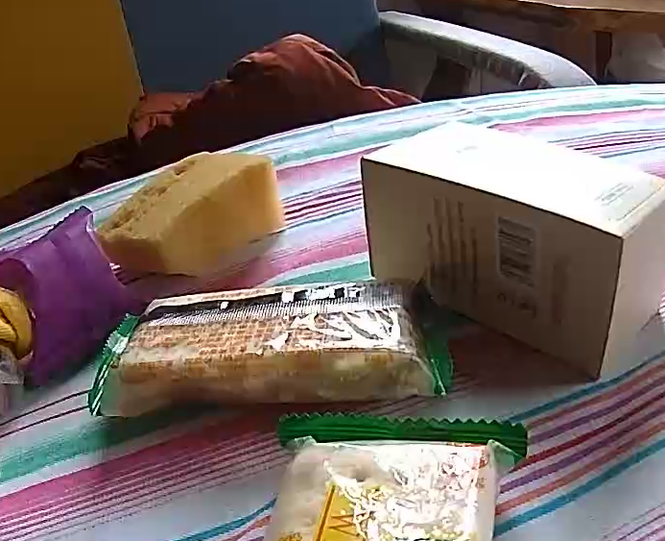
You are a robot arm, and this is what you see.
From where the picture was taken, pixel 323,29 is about 86.7 centimeters away.
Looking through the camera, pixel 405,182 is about 19.7 centimeters away.
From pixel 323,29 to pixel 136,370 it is 81.3 centimeters.
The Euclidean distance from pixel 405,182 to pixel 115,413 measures 11.9 centimeters.
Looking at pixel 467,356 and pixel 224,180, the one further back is pixel 224,180.
